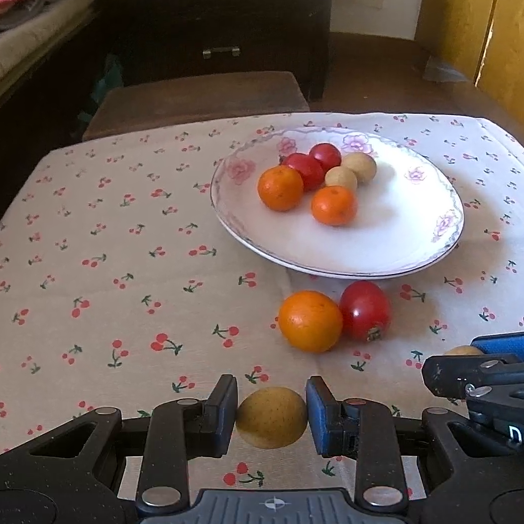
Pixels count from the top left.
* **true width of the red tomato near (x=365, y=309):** 1.1in
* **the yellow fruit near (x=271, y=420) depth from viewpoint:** 5.3in
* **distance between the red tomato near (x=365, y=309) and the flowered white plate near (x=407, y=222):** 4.3in
